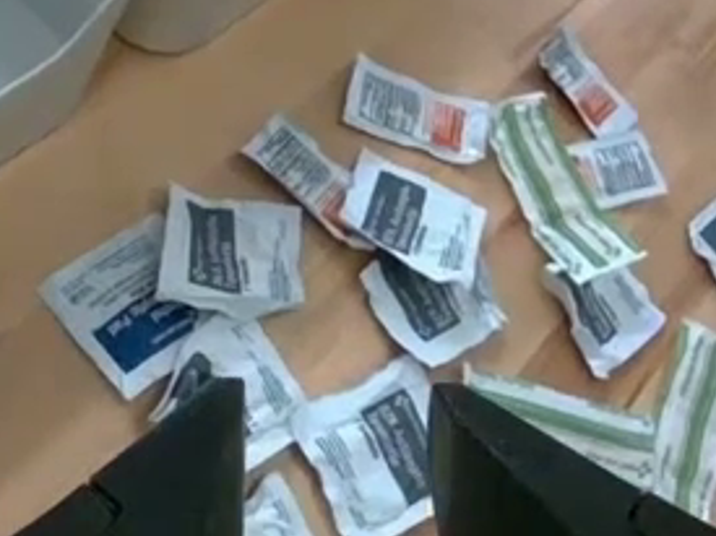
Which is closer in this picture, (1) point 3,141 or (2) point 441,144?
(1) point 3,141

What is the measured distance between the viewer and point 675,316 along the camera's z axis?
37.3cm

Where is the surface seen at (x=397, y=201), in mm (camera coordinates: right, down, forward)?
(14, -25, 330)

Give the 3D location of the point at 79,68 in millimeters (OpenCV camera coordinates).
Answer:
(-87, -62, 256)

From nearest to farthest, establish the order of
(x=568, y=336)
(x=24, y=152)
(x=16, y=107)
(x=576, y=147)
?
1. (x=16, y=107)
2. (x=24, y=152)
3. (x=568, y=336)
4. (x=576, y=147)

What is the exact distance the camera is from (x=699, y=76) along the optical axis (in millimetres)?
439

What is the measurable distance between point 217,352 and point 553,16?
9.54 inches

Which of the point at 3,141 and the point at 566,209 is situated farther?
the point at 566,209

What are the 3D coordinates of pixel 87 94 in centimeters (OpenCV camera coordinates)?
(-9.8, -6.3, 29.7)

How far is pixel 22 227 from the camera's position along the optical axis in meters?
0.269

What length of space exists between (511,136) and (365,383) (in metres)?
0.134

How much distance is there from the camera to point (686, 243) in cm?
39.2

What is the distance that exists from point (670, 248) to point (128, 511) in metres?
0.355

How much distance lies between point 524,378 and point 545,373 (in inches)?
0.40

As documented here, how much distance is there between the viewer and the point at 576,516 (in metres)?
0.072

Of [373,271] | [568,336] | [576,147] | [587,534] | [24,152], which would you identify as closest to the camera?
[587,534]

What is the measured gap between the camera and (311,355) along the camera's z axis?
0.296 meters

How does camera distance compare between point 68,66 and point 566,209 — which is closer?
point 68,66

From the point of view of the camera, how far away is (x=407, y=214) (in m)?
0.328

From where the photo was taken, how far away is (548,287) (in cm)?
35.0

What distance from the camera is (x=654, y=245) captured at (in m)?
0.383

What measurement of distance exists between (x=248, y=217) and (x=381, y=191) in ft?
0.185

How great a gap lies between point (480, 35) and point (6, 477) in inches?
10.77
